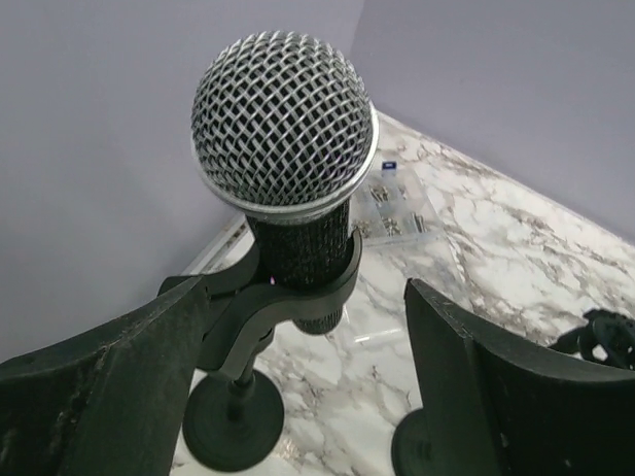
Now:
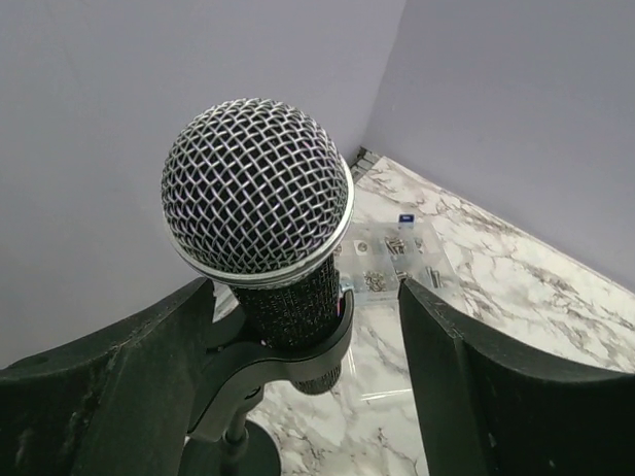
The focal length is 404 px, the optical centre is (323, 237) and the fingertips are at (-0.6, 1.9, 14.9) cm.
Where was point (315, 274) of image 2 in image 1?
[339, 208]
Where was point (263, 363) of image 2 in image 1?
[279, 303]
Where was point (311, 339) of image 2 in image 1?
[325, 277]
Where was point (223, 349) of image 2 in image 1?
[240, 292]
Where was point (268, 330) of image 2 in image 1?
[286, 269]
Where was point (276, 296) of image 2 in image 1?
[301, 231]
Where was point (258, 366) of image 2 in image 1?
[274, 306]
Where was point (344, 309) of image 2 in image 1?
[353, 249]
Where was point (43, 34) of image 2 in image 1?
out of view
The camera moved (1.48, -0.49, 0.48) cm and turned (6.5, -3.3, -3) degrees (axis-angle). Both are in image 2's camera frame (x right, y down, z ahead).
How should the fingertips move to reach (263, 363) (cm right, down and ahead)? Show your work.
Match in image 1: (279, 303)
Lens distortion: small
With the camera's turn undone = (279, 303) rotated by (-6.5, 3.3, 3) degrees = (297, 349)
Parallax in x = 297 - 263 = 34 px
Pixels from centre = 297 - 323 = -26 px
Depth = (focal length * move right - pixels from centre * move ahead) / parallax = (404 * 1.48 - (-26) * 0.48) / 34 = (597.92 - (-12.48)) / 34 = 610.4 / 34 = 18.0 cm
Right of the camera = (x - centre x) * depth / focal length = (263 - 323) * 18.0 / 404 = -2.7 cm
Down from the camera = (y - centre y) * depth / focal length = (363 - 237) * 18.0 / 404 = 5.6 cm
From the fingertips = (right, down, depth) - fingertips = (-2.7, 5.6, 18.0) - (-0.6, 1.9, 14.9) = (-2.1, 3.7, 3.1) cm
Is that point where the fingertips would close? no
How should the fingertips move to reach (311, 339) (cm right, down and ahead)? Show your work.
Match in image 1: (325, 277)
Lens distortion: small
With the camera's turn undone = (325, 277) rotated by (-6.5, 3.3, 3) degrees = (345, 325)
Parallax in x = 345 - 311 = 34 px
Pixels from centre = 345 - 323 = 22 px
Depth = (focal length * move right - pixels from centre * move ahead) / parallax = (404 * 1.48 - 22 * 0.48) / 34 = (597.92 - 10.56) / 34 = 587.36 / 34 = 17.3 cm
Right of the camera = (x - centre x) * depth / focal length = (311 - 323) * 17.3 / 404 = -0.5 cm
Down from the camera = (y - centre y) * depth / focal length = (339 - 237) * 17.3 / 404 = 4.4 cm
From the fingertips = (right, down, depth) - fingertips = (-0.5, 4.4, 17.3) - (-0.6, 1.9, 14.9) = (0.1, 2.5, 2.4) cm
Is that point where the fingertips would close? no
